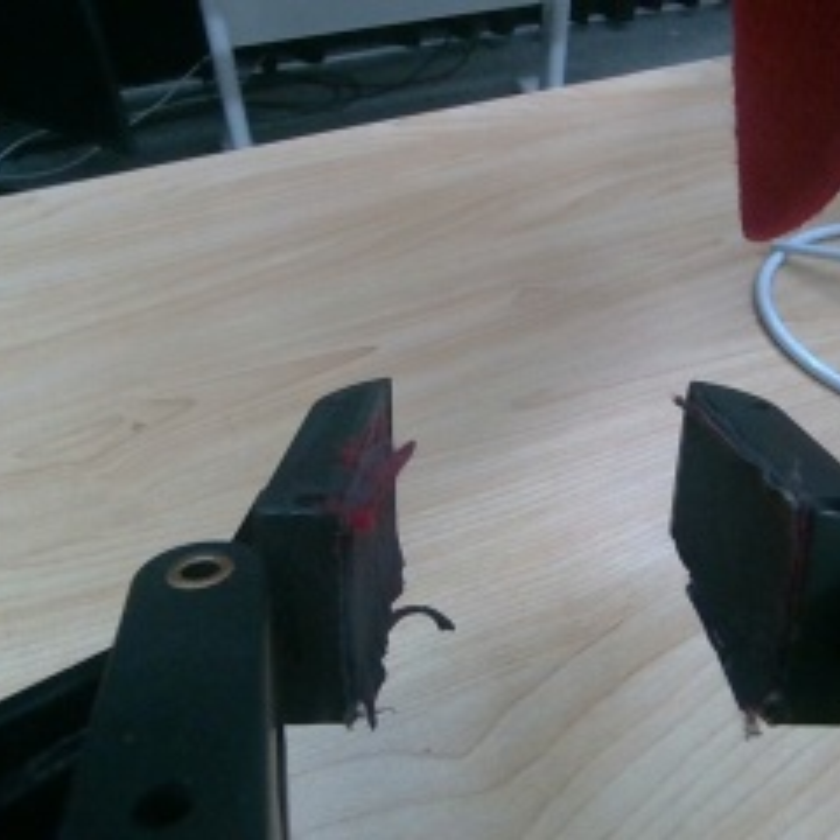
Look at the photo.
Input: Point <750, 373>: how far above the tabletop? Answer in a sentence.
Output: It's 0 millimetres up.
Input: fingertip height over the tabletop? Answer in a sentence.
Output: The drop is 115 millimetres.
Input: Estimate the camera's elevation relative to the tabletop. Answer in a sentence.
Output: It's 195 millimetres up.
